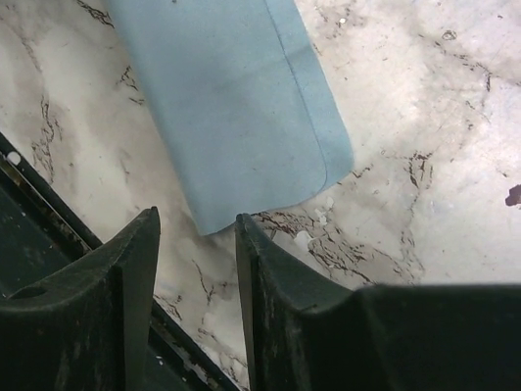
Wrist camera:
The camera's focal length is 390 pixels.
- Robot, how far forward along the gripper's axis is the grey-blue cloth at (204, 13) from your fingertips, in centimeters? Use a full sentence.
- The forward distance from the fingertips along the tool axis to the grey-blue cloth at (204, 13) is 6.3 cm.
